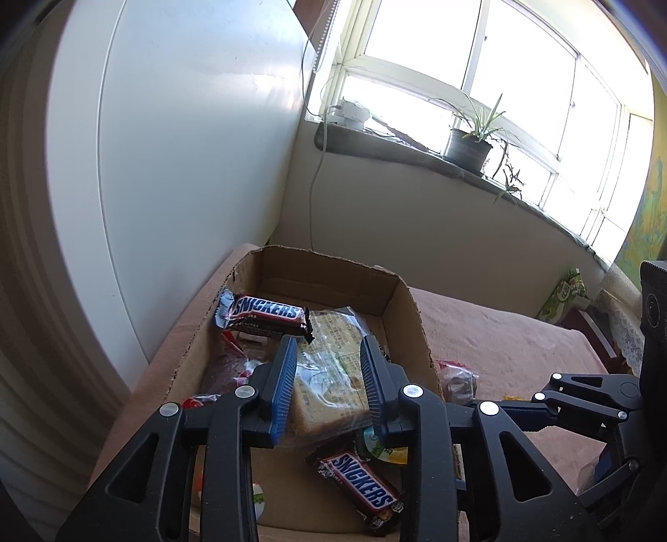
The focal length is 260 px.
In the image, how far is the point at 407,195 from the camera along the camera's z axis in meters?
0.669

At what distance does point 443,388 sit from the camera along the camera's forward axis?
0.224 m

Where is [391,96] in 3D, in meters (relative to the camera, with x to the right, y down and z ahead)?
(0.337, -0.960, 1.092)

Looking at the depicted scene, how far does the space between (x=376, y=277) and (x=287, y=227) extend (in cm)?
51.7

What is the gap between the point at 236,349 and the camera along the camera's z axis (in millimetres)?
167

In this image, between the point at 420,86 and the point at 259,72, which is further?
the point at 420,86

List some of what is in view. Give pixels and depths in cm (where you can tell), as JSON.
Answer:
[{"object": "bread slab", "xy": [329, 367], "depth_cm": 17.9}, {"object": "green tissue box", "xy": [562, 296]}, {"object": "potted plant", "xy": [466, 150], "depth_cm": 62.1}]

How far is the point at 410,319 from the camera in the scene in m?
0.234

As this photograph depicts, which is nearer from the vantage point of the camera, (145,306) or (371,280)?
(145,306)

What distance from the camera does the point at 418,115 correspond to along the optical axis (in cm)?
112.8

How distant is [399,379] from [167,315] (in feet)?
0.735

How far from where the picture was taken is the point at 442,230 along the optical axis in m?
0.714

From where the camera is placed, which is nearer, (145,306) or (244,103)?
(145,306)

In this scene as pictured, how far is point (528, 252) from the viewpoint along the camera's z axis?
730mm

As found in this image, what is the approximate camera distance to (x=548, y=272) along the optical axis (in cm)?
76.8

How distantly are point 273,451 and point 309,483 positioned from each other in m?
0.034

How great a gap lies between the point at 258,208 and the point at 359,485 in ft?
1.541

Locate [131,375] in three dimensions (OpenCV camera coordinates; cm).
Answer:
(-15.2, 7.6, 14.5)
